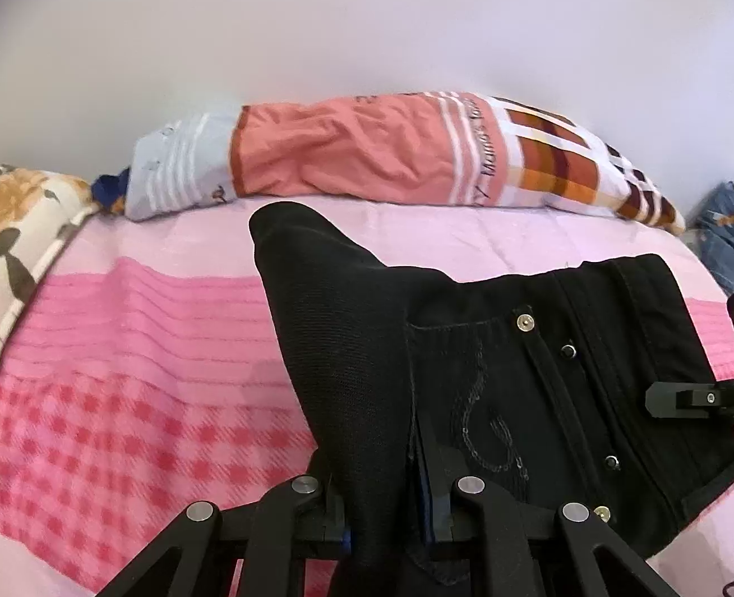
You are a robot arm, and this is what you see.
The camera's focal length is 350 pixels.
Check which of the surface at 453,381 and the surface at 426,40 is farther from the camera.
The surface at 426,40.
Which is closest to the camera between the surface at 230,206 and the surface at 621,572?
The surface at 621,572.
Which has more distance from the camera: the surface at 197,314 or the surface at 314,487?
The surface at 197,314.
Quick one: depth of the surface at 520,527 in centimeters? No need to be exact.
Around 6cm.
